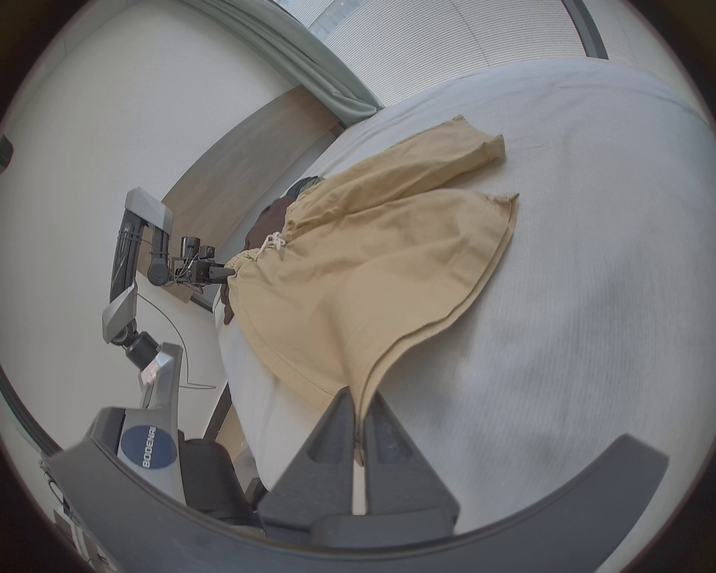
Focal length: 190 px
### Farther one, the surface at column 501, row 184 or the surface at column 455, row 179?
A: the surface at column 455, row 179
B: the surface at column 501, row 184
A

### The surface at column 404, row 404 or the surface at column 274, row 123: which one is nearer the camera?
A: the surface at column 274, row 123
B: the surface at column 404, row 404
B

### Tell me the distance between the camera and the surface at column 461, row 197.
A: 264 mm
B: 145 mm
B

